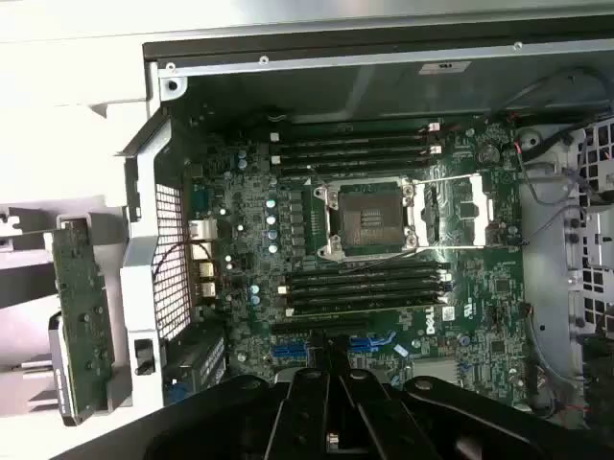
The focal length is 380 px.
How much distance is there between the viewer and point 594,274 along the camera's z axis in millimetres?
353

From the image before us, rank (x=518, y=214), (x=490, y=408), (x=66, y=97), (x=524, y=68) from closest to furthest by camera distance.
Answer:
(x=490, y=408)
(x=66, y=97)
(x=524, y=68)
(x=518, y=214)

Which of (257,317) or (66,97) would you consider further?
(257,317)

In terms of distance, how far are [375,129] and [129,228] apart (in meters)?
0.232

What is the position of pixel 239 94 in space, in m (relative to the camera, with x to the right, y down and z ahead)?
(-0.045, -0.096, 0.257)

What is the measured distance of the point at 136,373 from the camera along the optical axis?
203 millimetres

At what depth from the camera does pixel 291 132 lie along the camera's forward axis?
347 mm

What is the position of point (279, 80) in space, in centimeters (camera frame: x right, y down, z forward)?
(-1.7, -9.7, 23.7)

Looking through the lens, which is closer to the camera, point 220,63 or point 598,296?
point 220,63

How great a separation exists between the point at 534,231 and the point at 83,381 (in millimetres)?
427

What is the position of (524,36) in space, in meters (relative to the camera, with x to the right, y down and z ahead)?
(0.120, -0.109, 0.205)

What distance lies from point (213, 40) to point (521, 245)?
0.321 metres

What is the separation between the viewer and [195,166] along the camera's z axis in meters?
0.326

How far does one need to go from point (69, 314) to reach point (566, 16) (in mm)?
382

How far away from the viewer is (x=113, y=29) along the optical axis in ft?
0.641

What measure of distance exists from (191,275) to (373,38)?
0.752 ft

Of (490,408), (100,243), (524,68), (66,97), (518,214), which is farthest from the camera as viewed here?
(518,214)

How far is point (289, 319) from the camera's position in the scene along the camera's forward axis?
353 mm

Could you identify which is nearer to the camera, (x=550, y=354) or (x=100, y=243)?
(x=100, y=243)

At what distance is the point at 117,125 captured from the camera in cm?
20.3

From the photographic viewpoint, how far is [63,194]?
0.365 m

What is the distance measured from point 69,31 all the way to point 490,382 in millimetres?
423

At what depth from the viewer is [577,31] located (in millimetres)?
205
